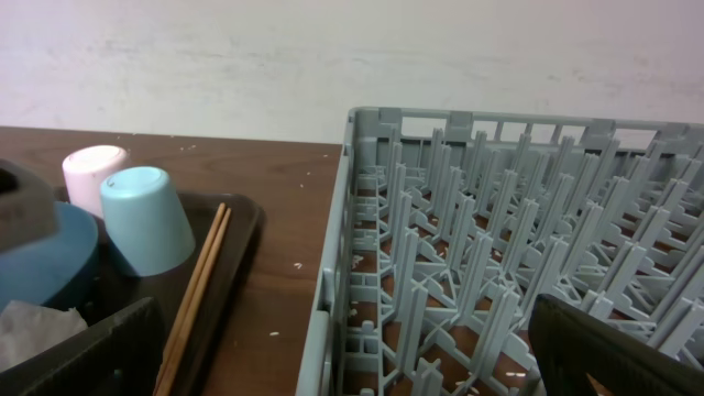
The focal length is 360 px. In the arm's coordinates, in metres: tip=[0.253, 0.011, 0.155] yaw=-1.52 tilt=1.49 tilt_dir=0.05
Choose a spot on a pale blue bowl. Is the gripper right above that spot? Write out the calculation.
Pale blue bowl: at (47, 267)
Where the gripper would land: below the image
Gap right in the image: about -0.277 m
Gap up in the image: about 0.182 m
Image right, in the arm's axes = (cos(yaw), sin(yaw)) = (cos(-1.52), sin(-1.52)) = (0.051, -0.999)
Image up, in the arm's axes = (-sin(yaw), cos(yaw)) = (0.999, 0.051)
Move = gap right * image right + gap up * image up = -0.277 * (0.051, -0.999) + 0.182 * (0.999, 0.051) = (0.168, 0.286) m
New position = tip + move = (0.253, 0.011) + (0.168, 0.286) = (0.421, 0.297) m
Distance to move = sqrt(0.168^2 + 0.286^2) = 0.332 m
Lined up (within 0.02 m)? 0.332 >= 0.02, so no
